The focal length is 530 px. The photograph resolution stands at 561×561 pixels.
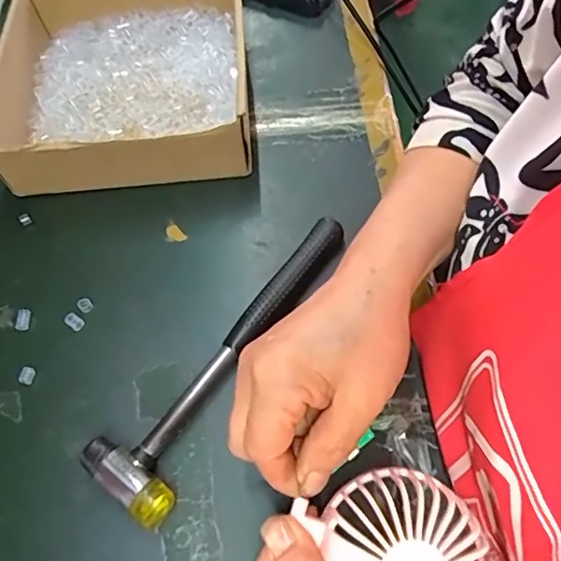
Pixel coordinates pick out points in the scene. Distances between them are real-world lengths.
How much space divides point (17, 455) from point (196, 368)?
12.6 cm

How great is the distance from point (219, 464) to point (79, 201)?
246 millimetres

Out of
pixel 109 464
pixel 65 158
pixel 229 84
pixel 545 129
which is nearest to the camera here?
pixel 545 129

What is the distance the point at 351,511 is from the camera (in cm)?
28.4

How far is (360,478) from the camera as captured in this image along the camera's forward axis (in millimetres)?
295

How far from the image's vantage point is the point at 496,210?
284mm

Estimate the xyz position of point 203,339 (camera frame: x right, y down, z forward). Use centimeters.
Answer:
(-5.5, 4.1, 38.6)

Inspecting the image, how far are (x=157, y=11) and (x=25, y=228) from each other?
0.812 feet

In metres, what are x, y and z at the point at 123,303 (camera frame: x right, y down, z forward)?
(-0.117, 0.016, 0.400)

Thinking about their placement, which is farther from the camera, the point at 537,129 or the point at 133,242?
the point at 133,242

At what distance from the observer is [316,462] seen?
274 millimetres

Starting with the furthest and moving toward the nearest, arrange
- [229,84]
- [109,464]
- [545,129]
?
[229,84]
[109,464]
[545,129]

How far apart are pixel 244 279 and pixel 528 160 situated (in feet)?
0.705

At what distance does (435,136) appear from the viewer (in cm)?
33.5

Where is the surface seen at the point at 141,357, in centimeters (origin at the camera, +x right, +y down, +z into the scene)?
(-9.9, 5.3, 38.4)

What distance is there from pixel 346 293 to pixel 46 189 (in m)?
0.295

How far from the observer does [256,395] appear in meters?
0.260

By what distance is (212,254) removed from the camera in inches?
16.49

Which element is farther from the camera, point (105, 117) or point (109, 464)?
point (105, 117)

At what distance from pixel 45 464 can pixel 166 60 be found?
357mm

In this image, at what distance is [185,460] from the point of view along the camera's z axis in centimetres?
35.1

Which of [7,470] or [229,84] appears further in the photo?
[229,84]

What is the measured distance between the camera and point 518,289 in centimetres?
25.5
